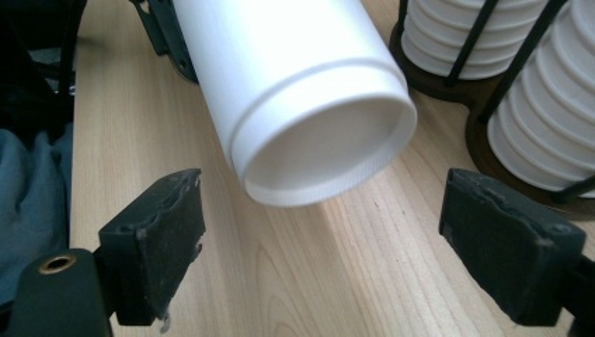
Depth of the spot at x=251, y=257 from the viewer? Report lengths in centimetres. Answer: roughly 19.3 centimetres
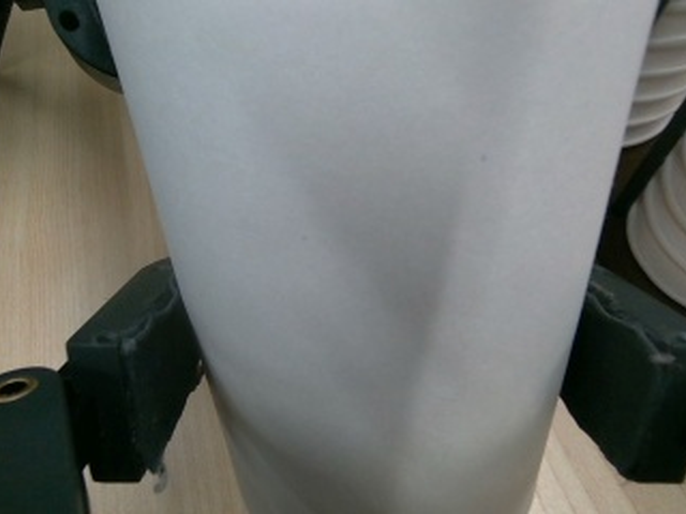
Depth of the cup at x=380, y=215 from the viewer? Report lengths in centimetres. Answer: roughly 5.1 centimetres
